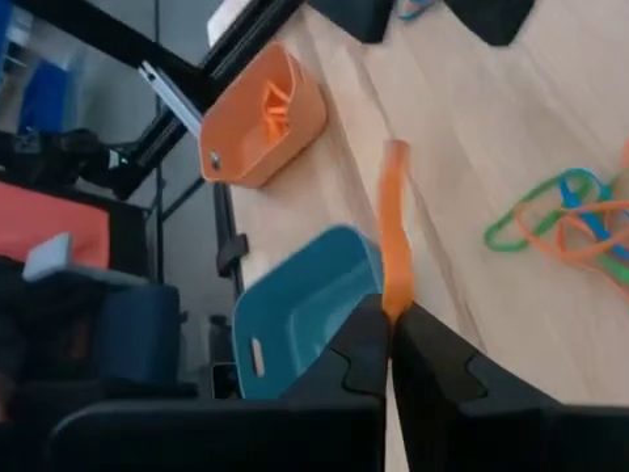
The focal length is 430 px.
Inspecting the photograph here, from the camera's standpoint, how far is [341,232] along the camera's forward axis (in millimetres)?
319

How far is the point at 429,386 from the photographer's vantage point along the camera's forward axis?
6.9 cm

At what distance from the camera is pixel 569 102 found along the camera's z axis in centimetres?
27.4

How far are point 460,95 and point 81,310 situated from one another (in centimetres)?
147.2

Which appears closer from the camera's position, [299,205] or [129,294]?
[299,205]

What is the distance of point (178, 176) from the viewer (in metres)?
2.624

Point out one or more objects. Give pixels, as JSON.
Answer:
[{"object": "orange rubber band", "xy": [393, 230]}]

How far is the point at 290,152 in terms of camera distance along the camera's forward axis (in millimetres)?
456

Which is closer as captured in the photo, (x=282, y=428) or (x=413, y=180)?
(x=282, y=428)

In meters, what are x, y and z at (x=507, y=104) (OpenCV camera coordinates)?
(0.146, -0.099, 0.307)

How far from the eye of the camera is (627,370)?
216 mm

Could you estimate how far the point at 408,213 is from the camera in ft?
1.140

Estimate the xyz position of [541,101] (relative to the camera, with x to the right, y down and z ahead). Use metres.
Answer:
(0.162, -0.096, 0.288)

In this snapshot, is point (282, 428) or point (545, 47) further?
point (545, 47)

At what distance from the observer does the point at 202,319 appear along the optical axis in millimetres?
1967

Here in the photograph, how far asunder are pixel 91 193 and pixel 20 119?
1.660 m

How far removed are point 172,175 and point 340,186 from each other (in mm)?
2465

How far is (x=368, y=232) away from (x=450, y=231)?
80 millimetres
